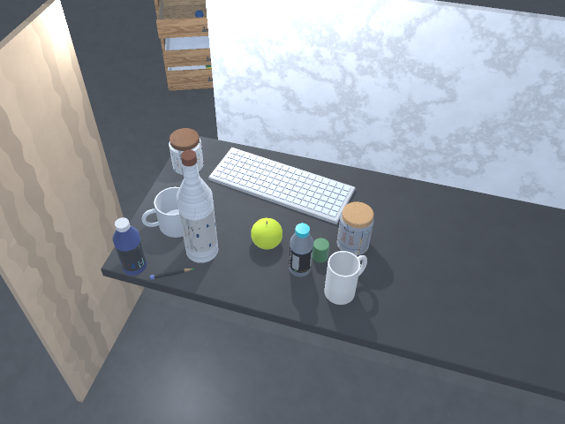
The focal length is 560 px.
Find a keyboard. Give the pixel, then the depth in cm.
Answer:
(283,185), 143.8 cm

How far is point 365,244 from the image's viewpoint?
1.28 metres

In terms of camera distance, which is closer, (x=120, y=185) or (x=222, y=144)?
(x=222, y=144)

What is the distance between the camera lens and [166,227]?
131.6 centimetres

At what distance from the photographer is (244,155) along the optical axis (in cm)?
150.9

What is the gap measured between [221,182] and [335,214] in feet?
1.01

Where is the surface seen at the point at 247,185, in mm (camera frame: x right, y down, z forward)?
(-89, -67, 1434)

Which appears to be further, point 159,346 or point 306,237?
point 159,346

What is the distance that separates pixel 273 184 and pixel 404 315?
47.0cm

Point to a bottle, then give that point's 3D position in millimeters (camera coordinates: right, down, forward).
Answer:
(301,251), at (40, 84, 1200)

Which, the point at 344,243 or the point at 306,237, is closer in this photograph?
the point at 306,237

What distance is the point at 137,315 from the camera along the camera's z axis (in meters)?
2.26

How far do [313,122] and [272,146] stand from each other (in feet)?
0.62

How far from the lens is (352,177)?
1.49 meters

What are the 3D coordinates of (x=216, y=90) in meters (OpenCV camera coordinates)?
(-0.210, -0.387, 1.782)

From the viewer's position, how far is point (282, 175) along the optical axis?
1.46 meters

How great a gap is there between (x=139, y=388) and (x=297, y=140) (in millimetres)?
1080

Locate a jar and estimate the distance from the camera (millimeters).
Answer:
(355, 228), 1239 millimeters

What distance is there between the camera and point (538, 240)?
4.436 ft

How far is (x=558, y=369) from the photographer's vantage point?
1133mm
